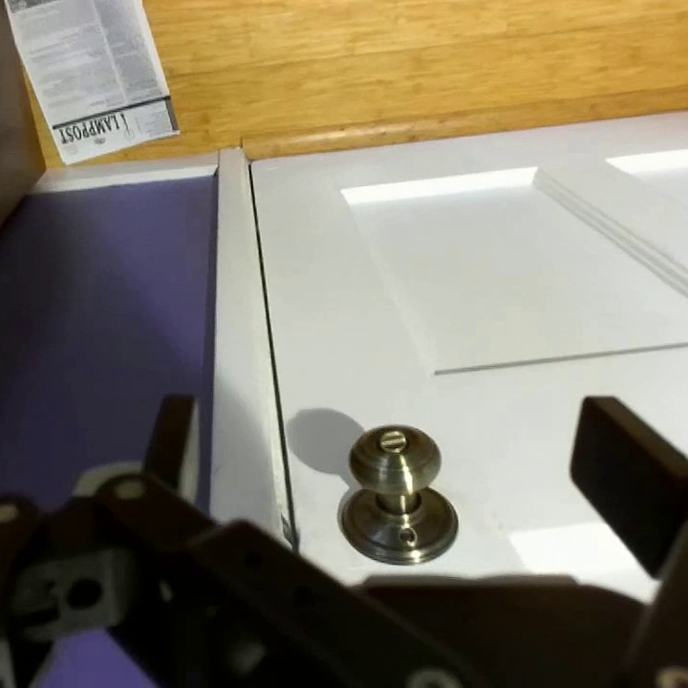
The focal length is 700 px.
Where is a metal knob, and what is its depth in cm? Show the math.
Pixel: (397, 517)
Edge pixels: (374, 428), (410, 563)
Span in the image = √((410 - 374)² + (563 - 428)²) = 140 px
Real span ≈ 7.8 cm
Distance from the camera = focal length · real span / span in the image = 700 · 7.8 / 140 = 39.0 cm
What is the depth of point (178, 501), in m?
0.11
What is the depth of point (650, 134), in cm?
105.8
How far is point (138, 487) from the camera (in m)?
0.12
